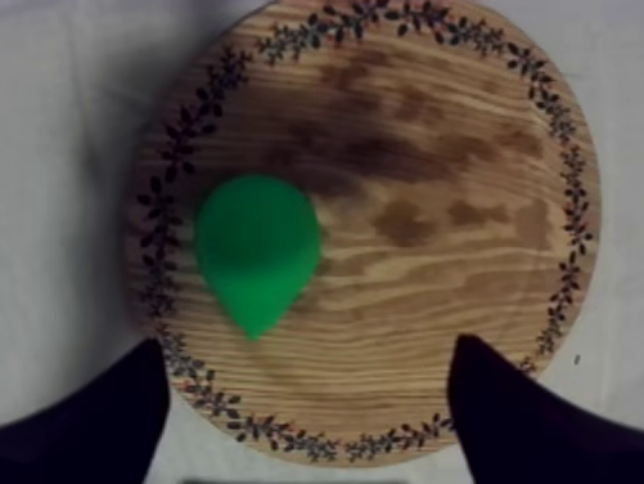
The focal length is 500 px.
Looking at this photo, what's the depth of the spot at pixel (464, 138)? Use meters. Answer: about 0.28 meters
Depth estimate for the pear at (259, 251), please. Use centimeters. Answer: about 22 centimeters
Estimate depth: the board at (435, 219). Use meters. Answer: about 0.29 meters
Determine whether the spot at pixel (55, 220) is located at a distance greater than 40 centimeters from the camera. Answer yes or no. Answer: no
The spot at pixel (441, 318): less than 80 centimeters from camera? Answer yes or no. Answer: yes
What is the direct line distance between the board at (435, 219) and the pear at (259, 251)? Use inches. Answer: about 5 inches
